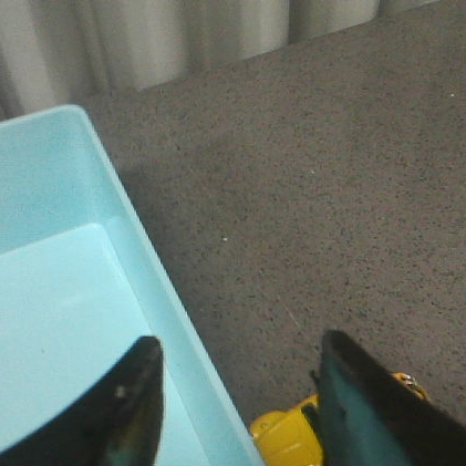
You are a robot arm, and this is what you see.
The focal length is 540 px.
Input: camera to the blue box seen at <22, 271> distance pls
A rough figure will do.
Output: 15 inches
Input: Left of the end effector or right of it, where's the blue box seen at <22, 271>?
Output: left
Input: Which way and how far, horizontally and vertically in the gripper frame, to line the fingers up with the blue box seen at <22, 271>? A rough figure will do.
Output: 6 inches to the left, 3 inches down
